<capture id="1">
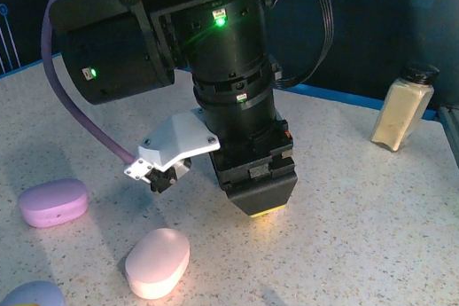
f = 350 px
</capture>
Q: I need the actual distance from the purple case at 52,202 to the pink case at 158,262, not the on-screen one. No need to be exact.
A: 12 cm
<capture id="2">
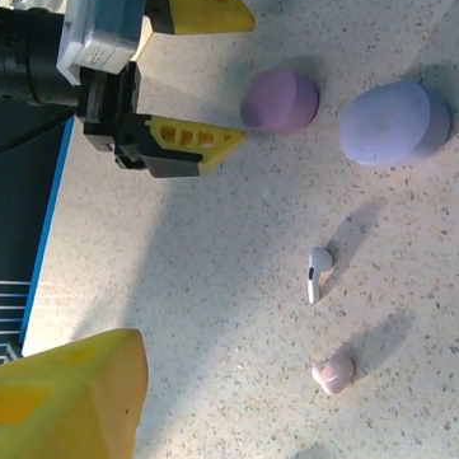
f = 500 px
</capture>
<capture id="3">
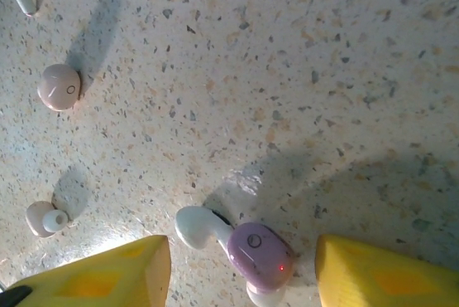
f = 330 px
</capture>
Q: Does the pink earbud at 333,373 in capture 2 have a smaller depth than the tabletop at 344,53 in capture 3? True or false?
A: False
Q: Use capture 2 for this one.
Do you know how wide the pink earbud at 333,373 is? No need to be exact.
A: 2 cm
